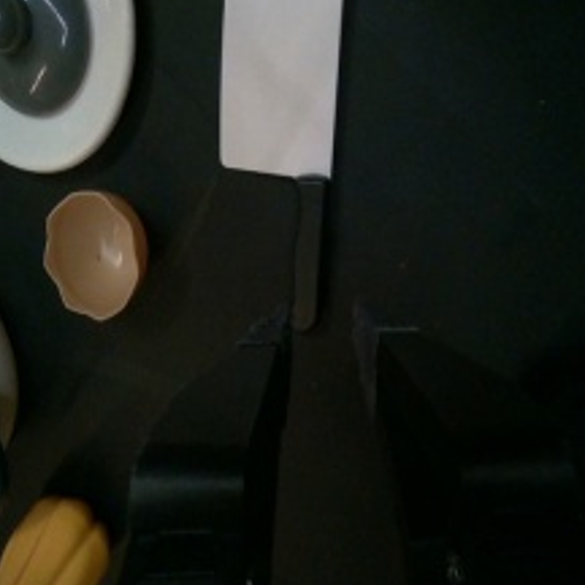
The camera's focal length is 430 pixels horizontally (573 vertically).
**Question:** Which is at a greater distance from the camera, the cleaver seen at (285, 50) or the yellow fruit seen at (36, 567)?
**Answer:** That's the yellow fruit.

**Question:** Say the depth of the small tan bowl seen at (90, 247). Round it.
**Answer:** It's roughly 20 cm from the lens.

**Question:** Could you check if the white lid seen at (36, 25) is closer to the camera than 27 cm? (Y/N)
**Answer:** Y.

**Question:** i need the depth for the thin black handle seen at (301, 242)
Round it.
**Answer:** Estimated at 20 cm.

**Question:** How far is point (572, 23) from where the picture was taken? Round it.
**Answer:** 17 cm or so.

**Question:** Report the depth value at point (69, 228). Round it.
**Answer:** Close to 19 cm.

